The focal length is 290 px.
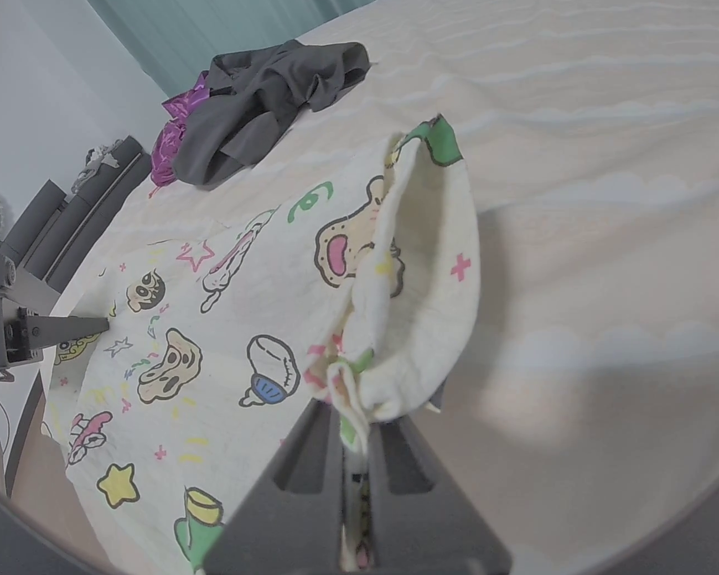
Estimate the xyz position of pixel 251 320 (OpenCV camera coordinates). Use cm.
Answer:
(-4.4, 1.4, 11.4)

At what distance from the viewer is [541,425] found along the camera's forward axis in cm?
8.5

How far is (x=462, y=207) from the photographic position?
0.080 meters

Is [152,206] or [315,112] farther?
[152,206]

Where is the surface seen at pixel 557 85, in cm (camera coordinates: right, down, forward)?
(14.7, -13.8, 15.1)

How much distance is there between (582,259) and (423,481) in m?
0.102

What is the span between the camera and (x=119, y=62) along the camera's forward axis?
1268mm

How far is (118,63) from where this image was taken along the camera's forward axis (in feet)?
4.167

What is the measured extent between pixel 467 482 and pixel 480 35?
39.5cm

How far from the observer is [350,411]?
0.072m

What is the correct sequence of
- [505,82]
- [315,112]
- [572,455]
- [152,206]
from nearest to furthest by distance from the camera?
[572,455], [505,82], [315,112], [152,206]

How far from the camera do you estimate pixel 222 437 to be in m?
0.108

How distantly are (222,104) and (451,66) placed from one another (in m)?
0.265

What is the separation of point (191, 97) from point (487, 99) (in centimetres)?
44.3

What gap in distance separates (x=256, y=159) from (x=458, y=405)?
1.015ft

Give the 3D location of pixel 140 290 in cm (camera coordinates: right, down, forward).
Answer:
(-15.3, 0.7, 17.2)

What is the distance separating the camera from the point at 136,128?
1555mm

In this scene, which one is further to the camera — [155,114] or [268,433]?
[155,114]

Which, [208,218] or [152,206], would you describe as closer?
[208,218]

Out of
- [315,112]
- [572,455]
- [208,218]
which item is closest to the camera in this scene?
[572,455]

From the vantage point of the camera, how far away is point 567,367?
0.290 feet

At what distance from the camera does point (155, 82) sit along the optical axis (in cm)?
154.9

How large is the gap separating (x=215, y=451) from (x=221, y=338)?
0.159 feet
